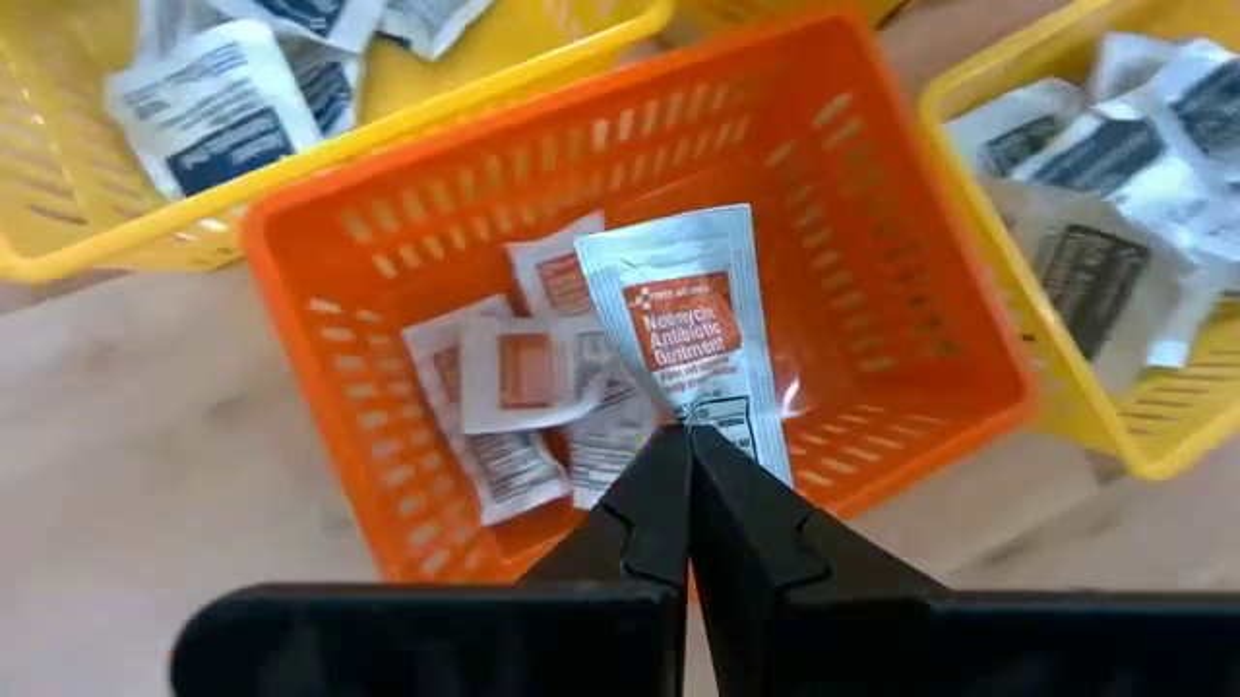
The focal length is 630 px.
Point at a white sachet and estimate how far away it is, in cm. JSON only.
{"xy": [677, 320], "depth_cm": 10.8}
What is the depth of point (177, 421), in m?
0.17
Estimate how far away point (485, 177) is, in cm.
15.2
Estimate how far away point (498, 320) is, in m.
0.18
